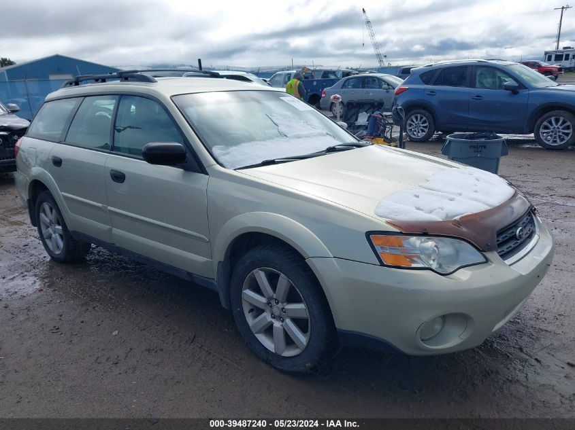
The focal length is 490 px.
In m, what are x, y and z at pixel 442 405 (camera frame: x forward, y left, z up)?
(2.59, -0.82, -1.01)

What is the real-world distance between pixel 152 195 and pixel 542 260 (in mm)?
2483

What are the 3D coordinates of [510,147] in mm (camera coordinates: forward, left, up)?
(10375, -4679, 1417)

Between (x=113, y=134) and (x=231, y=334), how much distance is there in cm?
182

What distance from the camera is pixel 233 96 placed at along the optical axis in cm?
376

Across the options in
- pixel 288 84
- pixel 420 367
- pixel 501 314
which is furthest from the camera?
pixel 288 84

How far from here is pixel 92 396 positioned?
9.11 feet

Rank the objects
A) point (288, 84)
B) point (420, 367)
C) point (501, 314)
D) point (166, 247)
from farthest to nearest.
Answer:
point (288, 84) > point (166, 247) > point (420, 367) > point (501, 314)

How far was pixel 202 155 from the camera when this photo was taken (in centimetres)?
318

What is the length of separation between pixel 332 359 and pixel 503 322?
0.93 meters

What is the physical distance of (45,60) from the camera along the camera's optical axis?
109ft

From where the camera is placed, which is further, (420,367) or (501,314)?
(420,367)

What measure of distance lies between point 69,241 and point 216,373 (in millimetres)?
2446

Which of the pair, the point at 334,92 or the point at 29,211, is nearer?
the point at 29,211

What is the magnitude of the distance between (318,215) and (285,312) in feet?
1.99

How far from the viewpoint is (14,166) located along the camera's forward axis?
880 centimetres

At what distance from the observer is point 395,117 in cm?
890

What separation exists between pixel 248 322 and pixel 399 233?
1.14 m

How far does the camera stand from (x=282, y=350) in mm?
2857

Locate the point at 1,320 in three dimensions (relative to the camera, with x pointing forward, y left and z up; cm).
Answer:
(378, 219, -81)

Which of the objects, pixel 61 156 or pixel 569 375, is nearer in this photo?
pixel 569 375

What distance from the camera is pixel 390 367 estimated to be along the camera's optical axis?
295 centimetres

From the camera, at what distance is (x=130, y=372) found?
9.79ft
